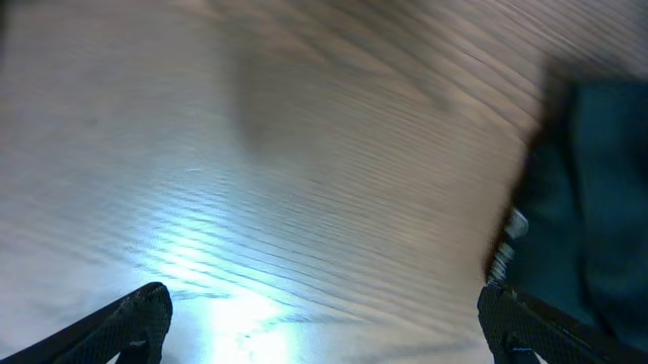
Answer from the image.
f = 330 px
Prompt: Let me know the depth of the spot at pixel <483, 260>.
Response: approximately 285 millimeters

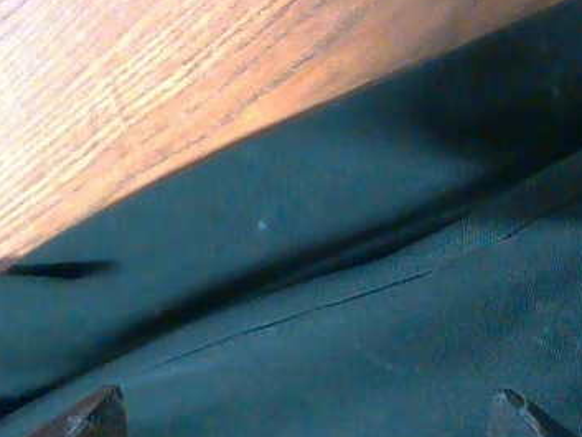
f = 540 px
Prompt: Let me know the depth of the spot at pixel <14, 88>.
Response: approximately 340 millimeters

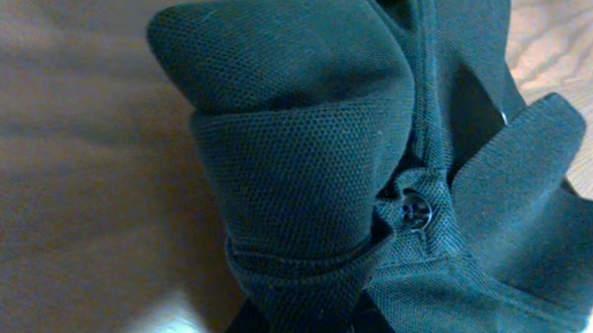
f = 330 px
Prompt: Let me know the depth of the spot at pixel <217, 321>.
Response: approximately 109 millimeters

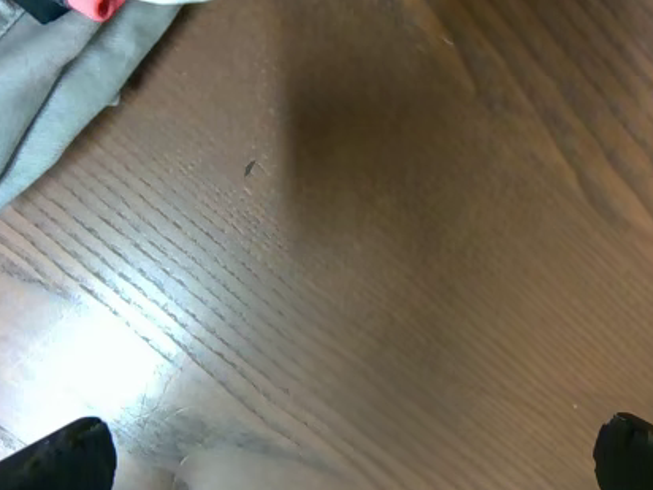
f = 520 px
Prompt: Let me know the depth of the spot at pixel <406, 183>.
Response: approximately 237 millimeters

